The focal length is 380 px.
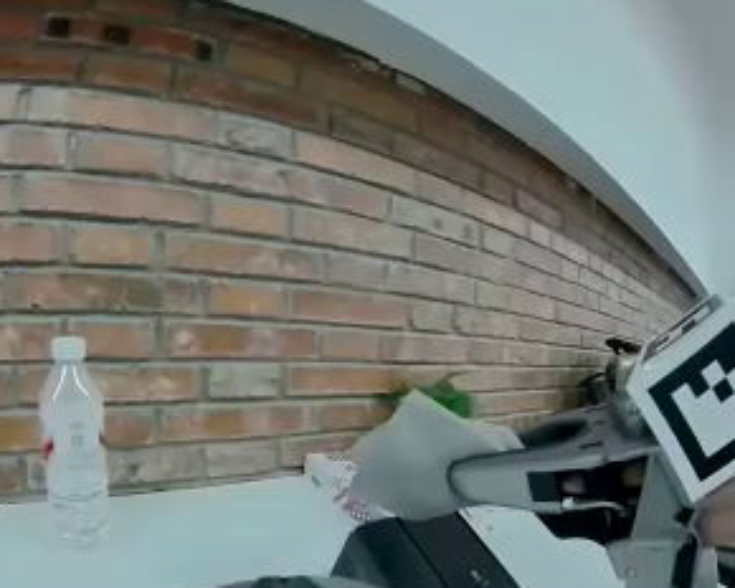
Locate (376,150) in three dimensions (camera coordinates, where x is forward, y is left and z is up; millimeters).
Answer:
(668, -19, 243)

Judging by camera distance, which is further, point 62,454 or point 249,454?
point 249,454

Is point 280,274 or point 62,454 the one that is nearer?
point 62,454

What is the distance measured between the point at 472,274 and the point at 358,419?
386 millimetres

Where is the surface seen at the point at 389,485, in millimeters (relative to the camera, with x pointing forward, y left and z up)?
(268, -21, -142)

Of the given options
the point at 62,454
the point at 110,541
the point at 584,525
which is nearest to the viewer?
the point at 584,525

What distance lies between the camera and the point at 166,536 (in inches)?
13.08

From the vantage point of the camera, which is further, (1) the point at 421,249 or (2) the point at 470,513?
(1) the point at 421,249

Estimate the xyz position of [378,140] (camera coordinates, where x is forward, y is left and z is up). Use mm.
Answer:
(671, -24, 262)

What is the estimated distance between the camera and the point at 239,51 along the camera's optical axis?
52.5 cm

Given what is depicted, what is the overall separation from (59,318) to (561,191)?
1.162m

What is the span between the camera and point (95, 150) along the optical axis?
0.404 m

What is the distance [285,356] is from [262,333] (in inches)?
2.01

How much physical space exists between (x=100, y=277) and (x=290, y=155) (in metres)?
0.321

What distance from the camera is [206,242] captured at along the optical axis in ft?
1.603

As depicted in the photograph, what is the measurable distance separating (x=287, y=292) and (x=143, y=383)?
24.4cm

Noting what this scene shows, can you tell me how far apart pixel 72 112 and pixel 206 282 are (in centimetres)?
28.2

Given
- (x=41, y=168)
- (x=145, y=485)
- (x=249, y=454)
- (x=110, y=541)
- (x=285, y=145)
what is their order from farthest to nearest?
(x=285, y=145) → (x=249, y=454) → (x=145, y=485) → (x=41, y=168) → (x=110, y=541)

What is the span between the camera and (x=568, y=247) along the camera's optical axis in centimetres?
108.7

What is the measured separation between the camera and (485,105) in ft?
2.408

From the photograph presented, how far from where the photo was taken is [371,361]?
0.655m

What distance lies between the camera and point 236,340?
509 millimetres

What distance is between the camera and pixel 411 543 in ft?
0.882
